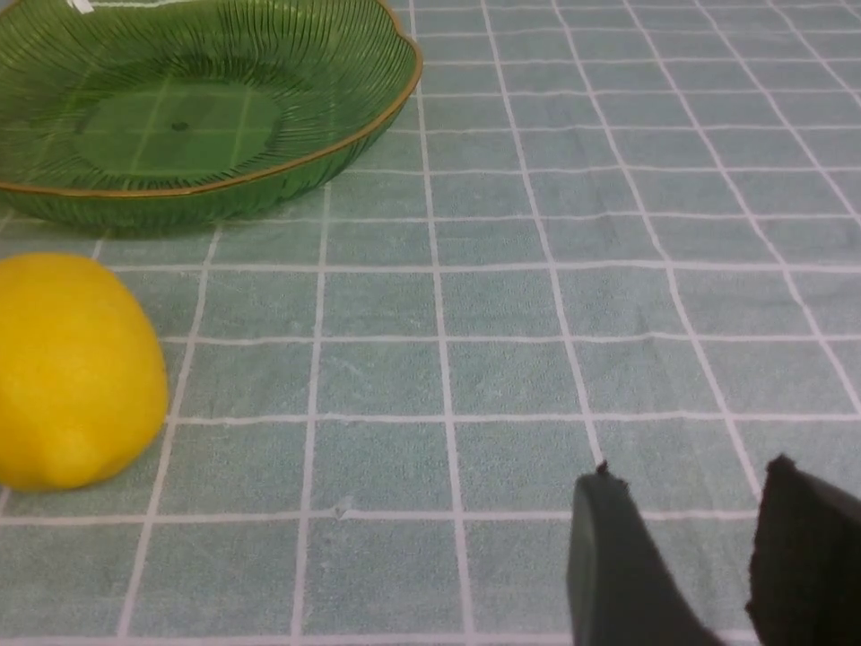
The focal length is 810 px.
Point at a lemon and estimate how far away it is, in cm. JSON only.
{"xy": [53, 393], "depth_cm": 23.4}
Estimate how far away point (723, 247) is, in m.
0.355
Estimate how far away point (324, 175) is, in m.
0.368
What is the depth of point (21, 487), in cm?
24.7
